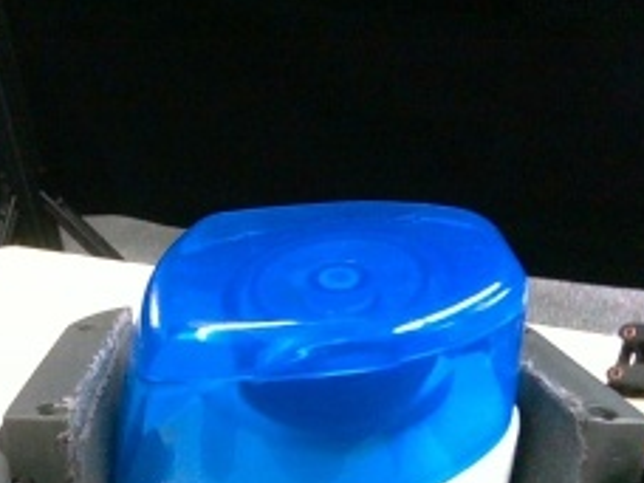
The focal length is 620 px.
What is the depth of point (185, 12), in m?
1.153
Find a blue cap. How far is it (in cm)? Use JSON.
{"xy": [326, 368], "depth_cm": 6.6}
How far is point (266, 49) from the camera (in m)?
1.140
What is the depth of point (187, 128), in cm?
128.7
